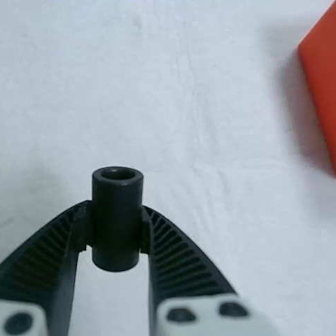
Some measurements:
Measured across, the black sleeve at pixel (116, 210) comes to 21 mm.
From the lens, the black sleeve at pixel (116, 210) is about 123 mm away.
